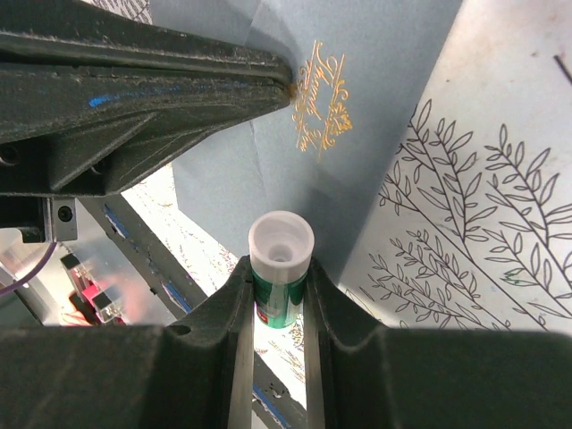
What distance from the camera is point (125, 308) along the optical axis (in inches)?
23.90

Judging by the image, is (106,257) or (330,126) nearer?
(330,126)

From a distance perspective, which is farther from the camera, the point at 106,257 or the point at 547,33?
the point at 106,257

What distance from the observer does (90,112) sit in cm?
8.0

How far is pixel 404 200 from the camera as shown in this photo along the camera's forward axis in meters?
0.103

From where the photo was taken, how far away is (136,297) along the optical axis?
0.476 meters

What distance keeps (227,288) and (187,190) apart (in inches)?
4.17

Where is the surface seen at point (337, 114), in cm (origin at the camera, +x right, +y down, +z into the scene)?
(1.5, -3.1, 10.3)

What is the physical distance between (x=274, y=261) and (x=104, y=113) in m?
0.058

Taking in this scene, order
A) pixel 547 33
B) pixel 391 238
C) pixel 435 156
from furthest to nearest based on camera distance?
1. pixel 391 238
2. pixel 435 156
3. pixel 547 33

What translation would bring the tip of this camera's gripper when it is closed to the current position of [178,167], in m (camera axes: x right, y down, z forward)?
(-0.057, -0.046, 0.039)

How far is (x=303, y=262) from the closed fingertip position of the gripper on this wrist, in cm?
4.8

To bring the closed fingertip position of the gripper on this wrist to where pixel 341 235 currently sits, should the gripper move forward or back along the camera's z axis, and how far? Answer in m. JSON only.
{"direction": "back", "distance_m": 0.019}

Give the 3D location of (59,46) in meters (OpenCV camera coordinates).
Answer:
(-0.050, -0.038, 0.076)

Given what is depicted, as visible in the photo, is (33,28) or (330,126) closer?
(33,28)

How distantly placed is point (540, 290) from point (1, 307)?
91.10 inches

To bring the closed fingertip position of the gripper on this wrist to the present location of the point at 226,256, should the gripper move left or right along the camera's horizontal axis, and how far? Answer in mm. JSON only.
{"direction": "left", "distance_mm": 34}

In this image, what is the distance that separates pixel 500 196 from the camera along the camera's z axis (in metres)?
0.084

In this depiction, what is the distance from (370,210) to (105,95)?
81mm

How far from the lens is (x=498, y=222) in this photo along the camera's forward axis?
0.088 meters

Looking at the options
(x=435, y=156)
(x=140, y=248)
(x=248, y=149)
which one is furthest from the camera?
(x=140, y=248)

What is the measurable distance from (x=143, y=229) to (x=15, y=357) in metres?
0.275

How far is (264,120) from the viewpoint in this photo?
12.5 centimetres

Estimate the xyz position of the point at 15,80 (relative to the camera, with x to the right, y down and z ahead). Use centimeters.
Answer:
(-5.8, -2.9, 7.4)

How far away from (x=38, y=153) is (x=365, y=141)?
9.9 centimetres

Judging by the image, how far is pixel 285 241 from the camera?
111mm

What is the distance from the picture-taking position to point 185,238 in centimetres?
23.6
